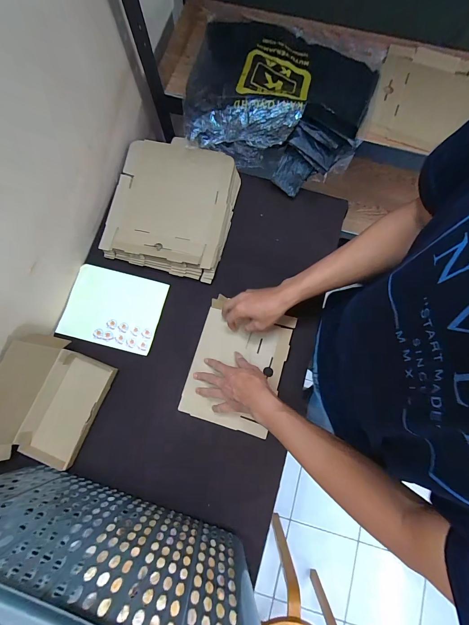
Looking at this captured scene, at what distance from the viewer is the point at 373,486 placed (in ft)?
1.041

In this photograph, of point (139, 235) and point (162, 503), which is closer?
point (162, 503)

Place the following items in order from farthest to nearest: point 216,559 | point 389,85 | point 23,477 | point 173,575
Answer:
point 389,85
point 23,477
point 216,559
point 173,575

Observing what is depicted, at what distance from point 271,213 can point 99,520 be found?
65.6 centimetres

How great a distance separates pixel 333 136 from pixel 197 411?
630 millimetres

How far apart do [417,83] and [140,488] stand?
1.067 meters

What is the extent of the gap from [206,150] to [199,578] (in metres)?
0.774

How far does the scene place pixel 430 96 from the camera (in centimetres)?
62.0

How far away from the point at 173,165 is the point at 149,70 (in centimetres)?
19.7

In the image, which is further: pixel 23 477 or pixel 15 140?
pixel 15 140

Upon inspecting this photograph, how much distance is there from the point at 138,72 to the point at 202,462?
87.0 cm

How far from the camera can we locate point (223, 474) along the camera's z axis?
54.0 centimetres

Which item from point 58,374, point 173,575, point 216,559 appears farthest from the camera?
point 58,374

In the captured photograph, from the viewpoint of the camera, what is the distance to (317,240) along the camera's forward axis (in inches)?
24.70

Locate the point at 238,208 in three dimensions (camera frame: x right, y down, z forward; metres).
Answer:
(0.009, -0.247, 0.647)

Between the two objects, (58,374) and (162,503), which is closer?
(162,503)

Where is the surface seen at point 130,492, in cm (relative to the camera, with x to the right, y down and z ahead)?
(-19.9, 34.4, 52.0)

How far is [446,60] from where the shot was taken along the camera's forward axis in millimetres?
639

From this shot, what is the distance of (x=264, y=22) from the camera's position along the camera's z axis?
0.629 metres

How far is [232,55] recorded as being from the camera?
0.603m

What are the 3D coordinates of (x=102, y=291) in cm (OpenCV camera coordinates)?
(-30.1, -4.9, 61.9)

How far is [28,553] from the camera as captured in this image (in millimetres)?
294

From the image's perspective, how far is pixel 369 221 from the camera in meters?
0.951
